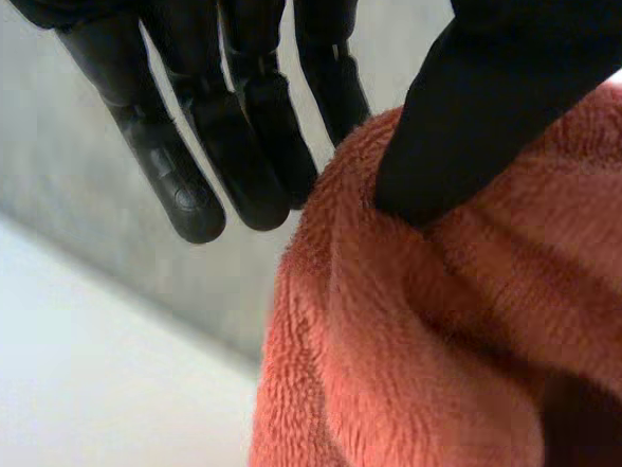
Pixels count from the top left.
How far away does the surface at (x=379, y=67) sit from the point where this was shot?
About 51.0 centimeters
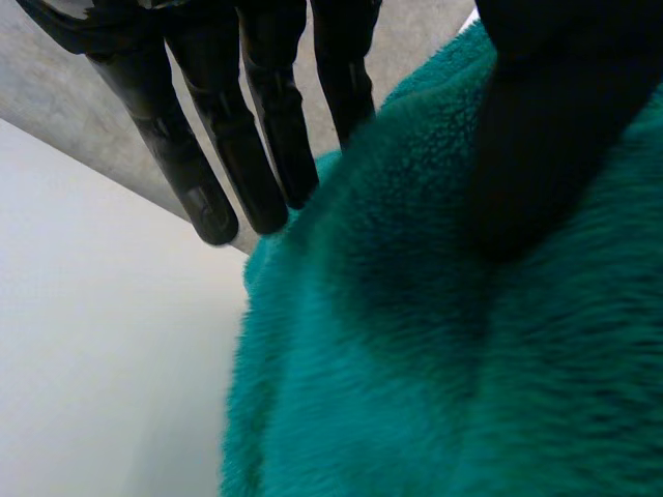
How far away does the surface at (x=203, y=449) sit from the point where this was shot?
About 30.1 centimeters
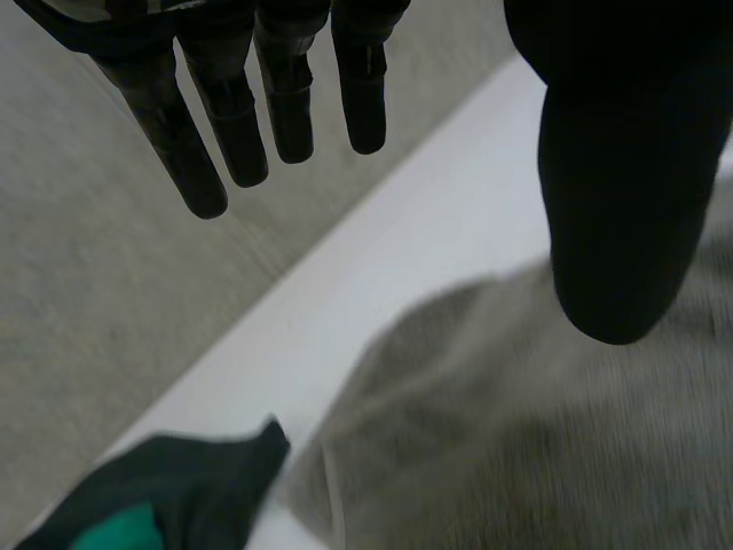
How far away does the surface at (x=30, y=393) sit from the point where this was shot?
About 52.2 centimeters
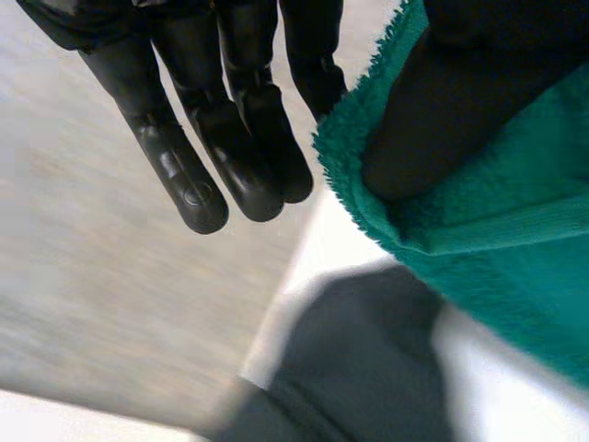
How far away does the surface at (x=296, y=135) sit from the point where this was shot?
About 58.3 centimeters
